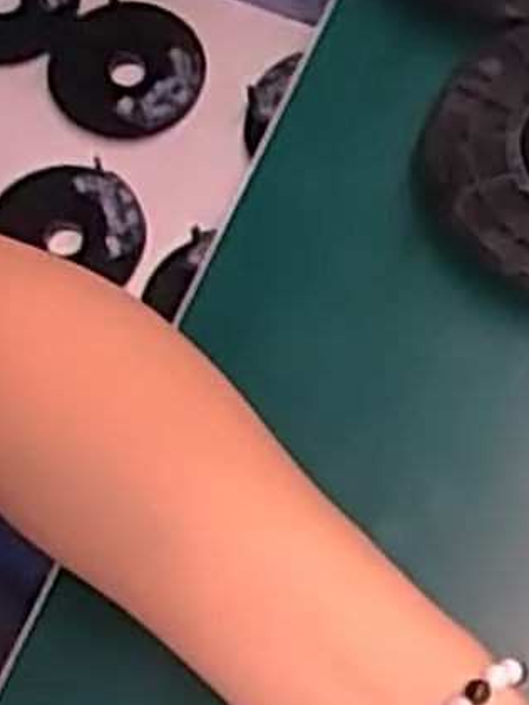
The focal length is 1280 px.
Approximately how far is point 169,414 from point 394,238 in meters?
0.118

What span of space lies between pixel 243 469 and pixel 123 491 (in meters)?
0.031

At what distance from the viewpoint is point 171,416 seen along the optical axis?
13.14 inches

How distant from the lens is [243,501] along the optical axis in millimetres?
320

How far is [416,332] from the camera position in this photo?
0.405 m

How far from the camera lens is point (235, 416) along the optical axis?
341 mm

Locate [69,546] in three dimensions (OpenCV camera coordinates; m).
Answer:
(-0.053, 0.053, 0.349)

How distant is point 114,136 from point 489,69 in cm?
50.1

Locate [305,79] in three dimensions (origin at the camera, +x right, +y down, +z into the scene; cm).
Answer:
(1.4, -9.3, 44.6)

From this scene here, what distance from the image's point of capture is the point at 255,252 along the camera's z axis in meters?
0.422

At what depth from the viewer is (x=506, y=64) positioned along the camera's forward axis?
0.422 m

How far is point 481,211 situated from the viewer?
398mm

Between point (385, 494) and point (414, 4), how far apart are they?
17.2cm

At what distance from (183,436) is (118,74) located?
2.045 feet

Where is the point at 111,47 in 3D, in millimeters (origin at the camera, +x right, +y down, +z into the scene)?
(-105, -210, 913)

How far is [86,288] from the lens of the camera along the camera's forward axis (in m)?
0.363

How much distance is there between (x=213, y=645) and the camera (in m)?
0.317
